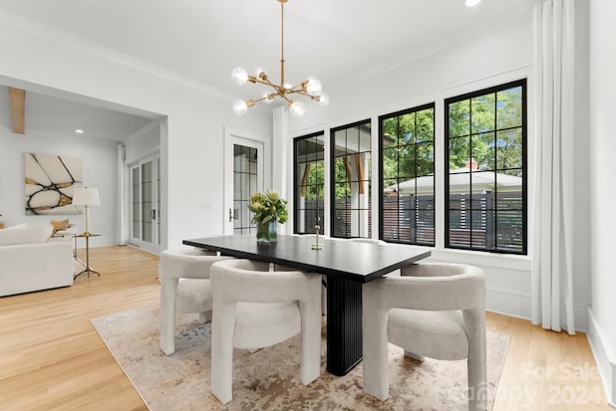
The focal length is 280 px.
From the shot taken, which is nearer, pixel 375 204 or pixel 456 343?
pixel 456 343

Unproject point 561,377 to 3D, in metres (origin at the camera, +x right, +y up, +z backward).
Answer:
(1.57, -1.07, -1.75)

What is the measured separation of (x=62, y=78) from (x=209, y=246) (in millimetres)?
2776

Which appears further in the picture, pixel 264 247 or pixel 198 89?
pixel 198 89

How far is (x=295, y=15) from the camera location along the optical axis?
2.75 metres

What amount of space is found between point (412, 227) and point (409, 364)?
6.61ft

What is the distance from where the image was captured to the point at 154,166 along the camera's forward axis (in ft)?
20.2

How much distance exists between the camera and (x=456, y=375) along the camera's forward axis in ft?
5.73

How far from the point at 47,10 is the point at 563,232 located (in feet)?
17.0

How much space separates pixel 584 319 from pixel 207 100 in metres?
5.14

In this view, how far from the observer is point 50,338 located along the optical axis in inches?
86.5

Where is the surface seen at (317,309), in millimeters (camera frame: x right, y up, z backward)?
(53, -595, -1587)

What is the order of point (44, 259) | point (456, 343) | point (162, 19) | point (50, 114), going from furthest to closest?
point (50, 114), point (44, 259), point (162, 19), point (456, 343)

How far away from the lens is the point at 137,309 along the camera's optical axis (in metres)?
2.83

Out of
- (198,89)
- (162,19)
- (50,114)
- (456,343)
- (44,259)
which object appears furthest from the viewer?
(50,114)

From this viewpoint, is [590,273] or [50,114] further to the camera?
[50,114]

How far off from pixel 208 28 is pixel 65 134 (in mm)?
6013

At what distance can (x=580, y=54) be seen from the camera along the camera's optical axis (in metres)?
2.44

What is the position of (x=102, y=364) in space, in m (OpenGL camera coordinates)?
(-1.37, -1.06, -1.84)

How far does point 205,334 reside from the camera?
7.46 feet

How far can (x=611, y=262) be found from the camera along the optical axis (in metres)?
1.73

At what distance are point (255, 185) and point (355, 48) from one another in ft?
9.36

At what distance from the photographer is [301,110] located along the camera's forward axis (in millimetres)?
2517
